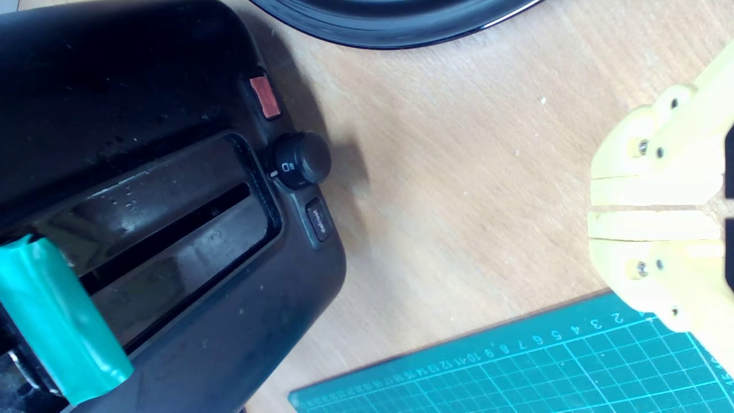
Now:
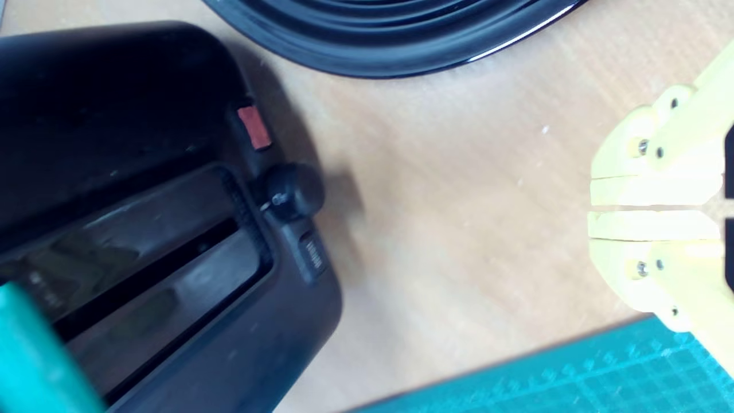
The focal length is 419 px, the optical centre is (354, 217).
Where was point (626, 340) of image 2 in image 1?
[613, 305]
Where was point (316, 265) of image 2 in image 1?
[322, 230]
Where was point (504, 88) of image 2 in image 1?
[505, 60]
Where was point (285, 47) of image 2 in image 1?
[294, 16]
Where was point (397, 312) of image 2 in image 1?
[397, 278]
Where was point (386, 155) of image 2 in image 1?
[390, 125]
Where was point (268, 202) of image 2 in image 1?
[277, 169]
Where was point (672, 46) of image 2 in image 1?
[668, 22]
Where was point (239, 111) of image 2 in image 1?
[251, 81]
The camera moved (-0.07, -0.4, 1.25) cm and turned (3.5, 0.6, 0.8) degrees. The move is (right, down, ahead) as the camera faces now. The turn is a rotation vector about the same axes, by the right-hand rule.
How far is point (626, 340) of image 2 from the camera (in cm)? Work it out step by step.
Match in image 1: (613, 305)
Lens distortion: small
With the camera's turn undone = (613, 305) rotated by (-3.5, -0.6, -0.8) degrees = (612, 328)
Parallax in x = 612 - 626 = -14 px
Pixels from centre = 612 - 354 = 258 px
Depth = (focal length * move right - pixels from centre * move ahead) / parallax = (419 * (-0.07) - 258 * 1.25) / (-14) = (-29.33 - 322.5) / (-14) = -351.83 / (-14) = 25.1 cm
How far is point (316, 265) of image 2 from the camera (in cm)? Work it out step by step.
Match in image 1: (322, 230)
Lens distortion: small
With the camera's turn undone = (322, 230) rotated by (-3.5, -0.6, -0.8) degrees = (318, 256)
Parallax in y = 256 - 265 = -9 px, too small to triangulate
Depth ≈ 28.5 cm
